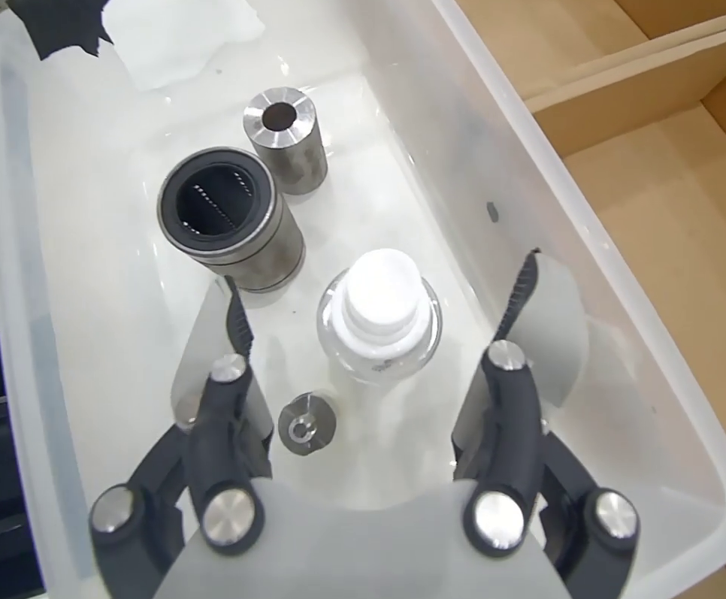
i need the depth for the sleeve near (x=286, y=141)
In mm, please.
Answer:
177 millimetres
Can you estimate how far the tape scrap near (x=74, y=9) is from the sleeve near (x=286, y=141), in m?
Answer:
0.112 metres
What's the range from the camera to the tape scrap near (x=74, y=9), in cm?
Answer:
15.0 centimetres
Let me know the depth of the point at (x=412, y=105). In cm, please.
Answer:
19.9 centimetres
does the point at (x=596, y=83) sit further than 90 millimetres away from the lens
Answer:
yes
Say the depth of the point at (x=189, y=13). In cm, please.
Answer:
17.1 centimetres
